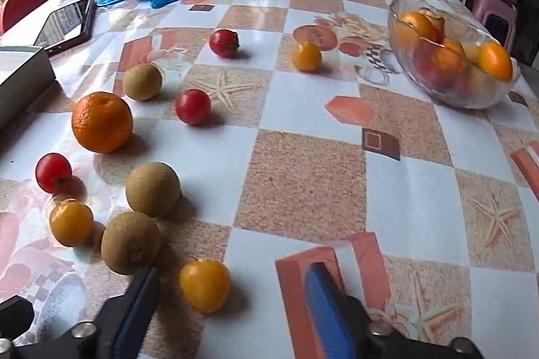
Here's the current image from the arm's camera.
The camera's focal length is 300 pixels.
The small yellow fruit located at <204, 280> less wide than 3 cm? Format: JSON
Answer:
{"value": true}
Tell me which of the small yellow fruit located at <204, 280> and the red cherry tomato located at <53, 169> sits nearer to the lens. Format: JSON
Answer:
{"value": "small yellow fruit"}
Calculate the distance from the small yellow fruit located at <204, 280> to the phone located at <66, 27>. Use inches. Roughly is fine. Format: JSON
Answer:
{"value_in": 14}
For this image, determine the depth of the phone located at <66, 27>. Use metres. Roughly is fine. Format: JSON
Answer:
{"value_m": 0.29}
